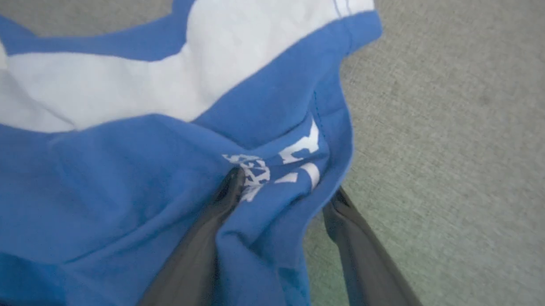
<question>Calculate the distance from point x=53, y=142 to point x=461, y=176. (in centimetres) Round it.</question>
<answer>19</answer>
<question>How far into the scene is point x=197, y=187, counting from the camera, in centimetres? Round it.</question>
<answer>9</answer>
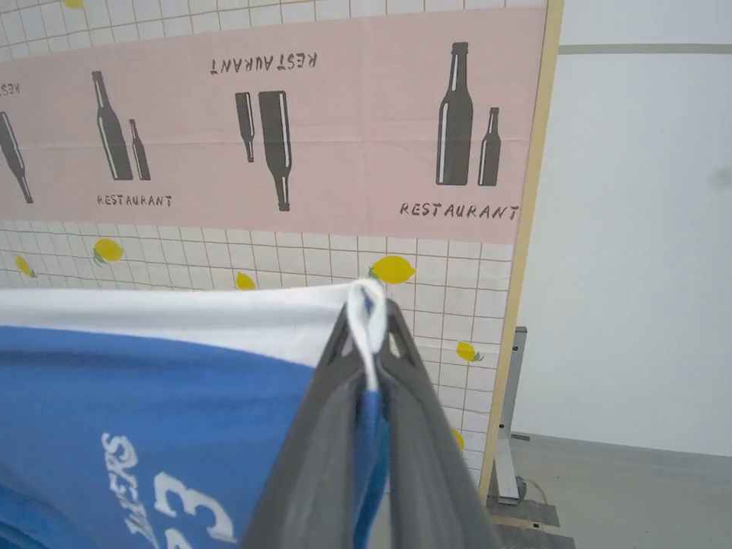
<question>Calculate the distance from point x=689, y=494 to the plain white wall near x=670, y=229. (in centimetres) Round it.</question>
<answer>61</answer>
<question>How far into the scene is the plain white wall near x=670, y=229, counting from the camera, in centimetres? Round it.</question>
<answer>66</answer>
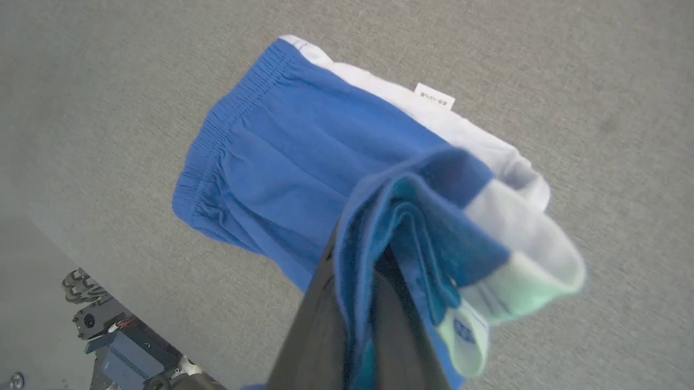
<question>Calculate the distance from the garment near x=303, y=151 to point x=342, y=127. (in centimetres) Round it.</question>
<answer>3</answer>
<question>How far into the scene is point x=70, y=23, counting from the camera, in centimetres? Round it.</question>
<answer>22</answer>
